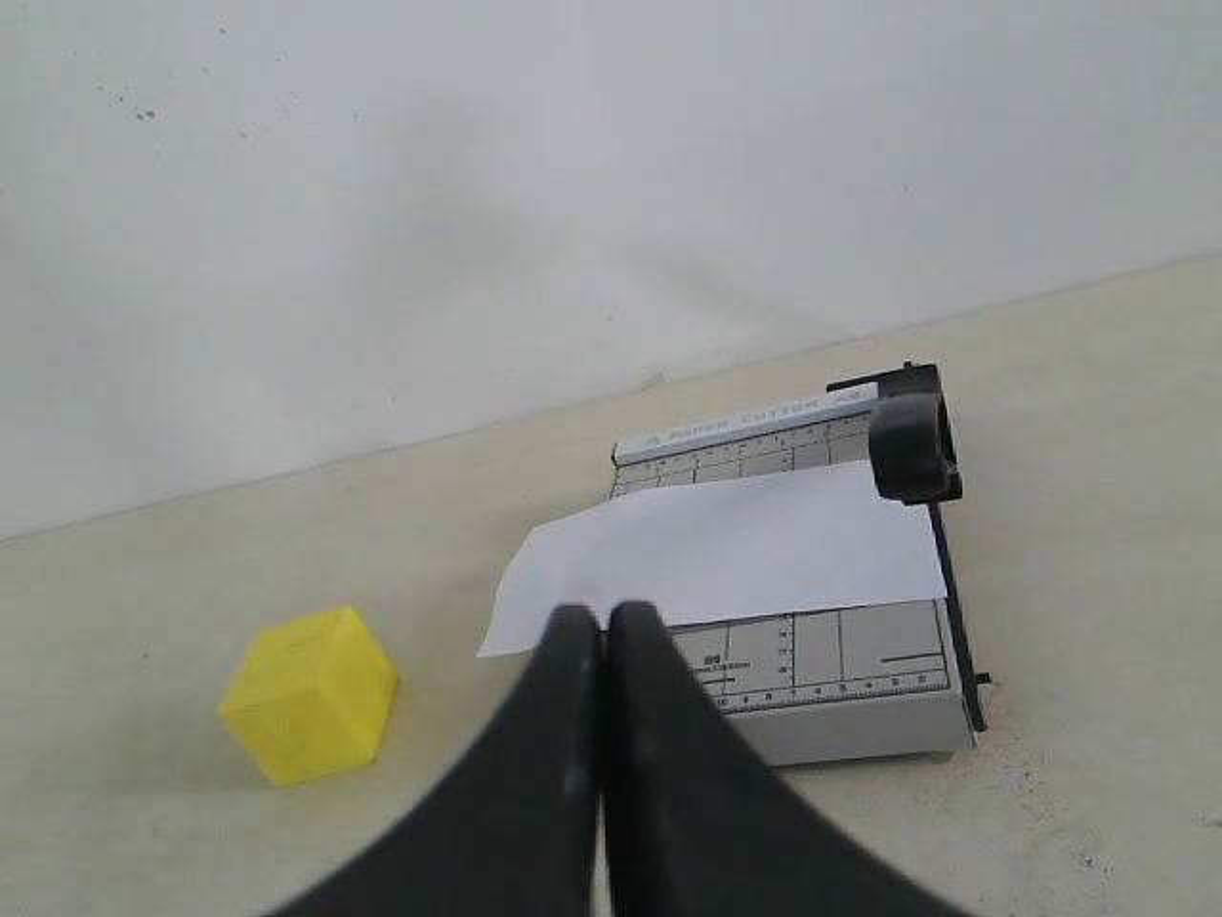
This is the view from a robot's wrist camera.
The yellow cube measures 92 mm across.
